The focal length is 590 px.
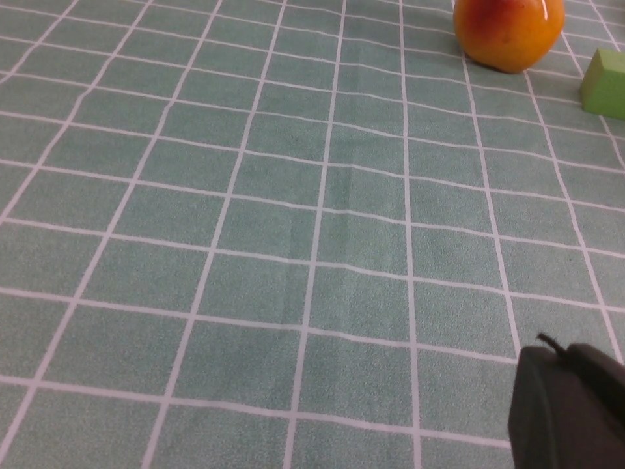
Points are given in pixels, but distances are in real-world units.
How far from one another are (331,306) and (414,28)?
0.298 metres

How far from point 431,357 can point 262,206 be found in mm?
115

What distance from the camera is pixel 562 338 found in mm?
264

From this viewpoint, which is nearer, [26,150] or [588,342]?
[588,342]

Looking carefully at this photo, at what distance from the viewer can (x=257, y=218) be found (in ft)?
0.963

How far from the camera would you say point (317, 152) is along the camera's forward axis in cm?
34.0

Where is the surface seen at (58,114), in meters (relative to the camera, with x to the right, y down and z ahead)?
(-0.140, -0.067, 0.333)

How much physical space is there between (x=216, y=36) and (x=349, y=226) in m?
0.201

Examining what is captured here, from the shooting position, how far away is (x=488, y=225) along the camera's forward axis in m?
0.315

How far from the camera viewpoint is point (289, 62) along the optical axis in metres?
0.408

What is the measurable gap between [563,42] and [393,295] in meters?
0.345

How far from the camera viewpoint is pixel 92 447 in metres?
0.201

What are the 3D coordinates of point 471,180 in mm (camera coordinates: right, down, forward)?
(93, -32, 341)

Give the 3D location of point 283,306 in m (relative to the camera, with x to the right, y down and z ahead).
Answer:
(-0.013, 0.031, 0.256)

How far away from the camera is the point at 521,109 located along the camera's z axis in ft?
1.332

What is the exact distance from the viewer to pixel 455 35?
1.546 feet

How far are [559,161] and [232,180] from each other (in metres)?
0.206

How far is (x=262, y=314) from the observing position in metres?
0.251

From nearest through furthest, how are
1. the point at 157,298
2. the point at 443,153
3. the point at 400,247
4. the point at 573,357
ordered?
the point at 573,357
the point at 157,298
the point at 400,247
the point at 443,153

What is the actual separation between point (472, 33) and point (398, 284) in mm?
230

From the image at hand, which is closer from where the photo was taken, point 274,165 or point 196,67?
point 274,165

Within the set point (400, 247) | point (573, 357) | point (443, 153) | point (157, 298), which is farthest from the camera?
point (443, 153)
